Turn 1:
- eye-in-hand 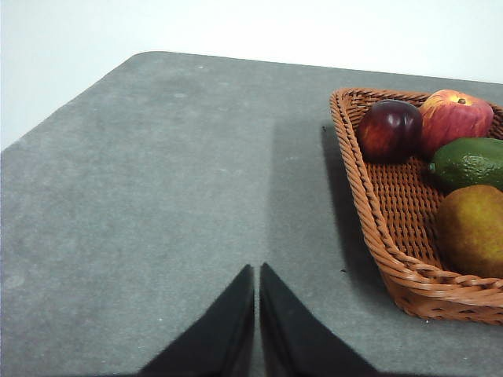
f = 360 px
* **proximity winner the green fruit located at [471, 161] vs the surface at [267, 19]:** The green fruit located at [471, 161]
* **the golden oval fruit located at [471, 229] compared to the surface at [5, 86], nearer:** The golden oval fruit located at [471, 229]
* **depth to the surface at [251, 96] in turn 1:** 21.2in
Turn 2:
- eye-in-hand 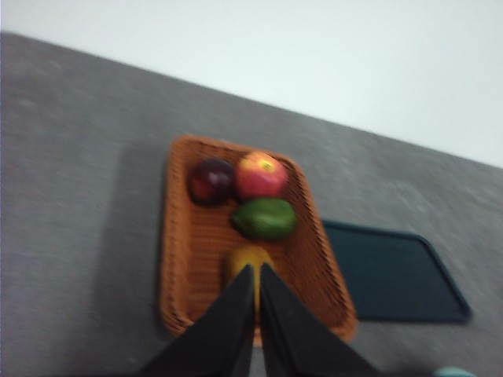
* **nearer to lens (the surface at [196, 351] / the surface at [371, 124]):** The surface at [196, 351]
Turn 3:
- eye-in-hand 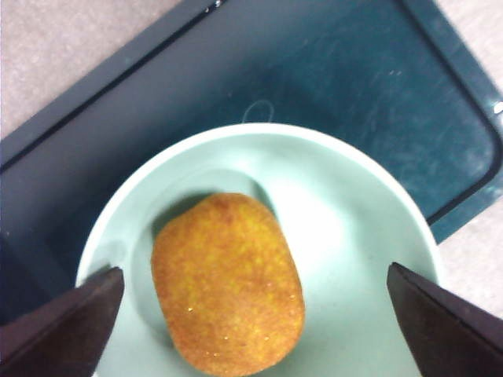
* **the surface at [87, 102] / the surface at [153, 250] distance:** 3.4in
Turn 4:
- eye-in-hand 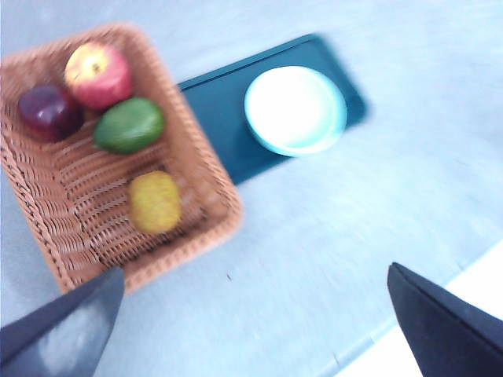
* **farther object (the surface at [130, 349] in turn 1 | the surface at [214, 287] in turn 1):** The surface at [214, 287] in turn 1
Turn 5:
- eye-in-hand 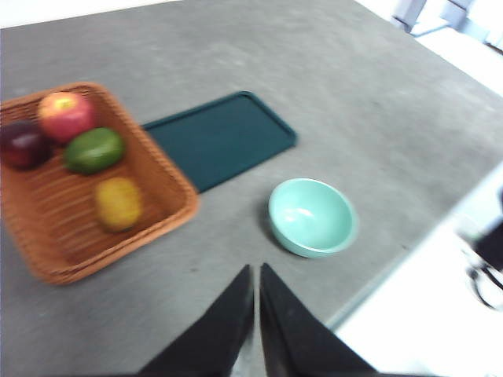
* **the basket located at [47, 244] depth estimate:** 16.5in
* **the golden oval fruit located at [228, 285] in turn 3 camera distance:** 5.1in
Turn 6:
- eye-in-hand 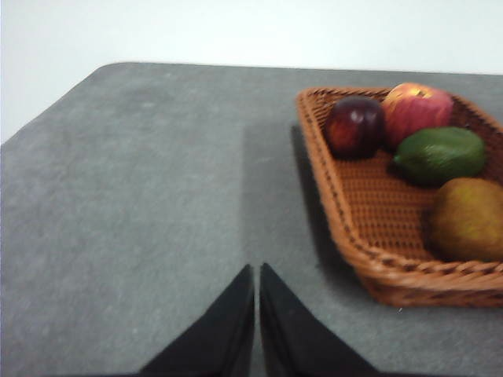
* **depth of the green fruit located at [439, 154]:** 12.5in
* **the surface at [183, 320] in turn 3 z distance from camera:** 5.1in
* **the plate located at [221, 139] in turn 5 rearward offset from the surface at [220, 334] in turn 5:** 21.0in
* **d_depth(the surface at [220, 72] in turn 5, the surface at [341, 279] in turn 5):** 9.7in
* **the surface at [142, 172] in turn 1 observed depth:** 13.8in
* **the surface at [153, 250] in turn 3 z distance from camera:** 5.5in
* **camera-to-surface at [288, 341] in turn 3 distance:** 5.4in
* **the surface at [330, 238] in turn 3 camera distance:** 6.6in
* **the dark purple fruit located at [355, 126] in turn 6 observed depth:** 13.9in
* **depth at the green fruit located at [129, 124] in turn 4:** 15.8in
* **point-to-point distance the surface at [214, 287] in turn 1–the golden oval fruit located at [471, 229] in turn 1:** 7.2in
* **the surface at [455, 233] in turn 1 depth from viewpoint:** 10.3in
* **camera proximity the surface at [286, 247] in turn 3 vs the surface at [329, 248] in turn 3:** The surface at [286, 247] in turn 3
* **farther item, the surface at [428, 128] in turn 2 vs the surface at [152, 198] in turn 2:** The surface at [428, 128] in turn 2
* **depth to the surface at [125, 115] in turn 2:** 22.8in
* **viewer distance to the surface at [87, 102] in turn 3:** 6.8in
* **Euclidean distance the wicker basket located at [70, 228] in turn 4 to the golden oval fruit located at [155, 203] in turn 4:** 3.8in
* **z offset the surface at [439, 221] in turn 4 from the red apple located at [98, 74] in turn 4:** 4.5in
